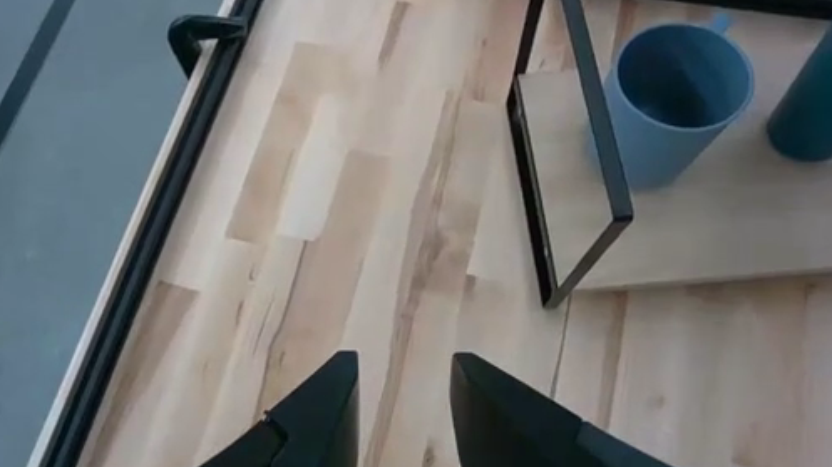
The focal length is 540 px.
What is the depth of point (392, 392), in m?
0.439
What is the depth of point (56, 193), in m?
1.525
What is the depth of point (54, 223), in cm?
149.7
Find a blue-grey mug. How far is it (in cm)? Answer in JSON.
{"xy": [680, 76], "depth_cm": 39.1}
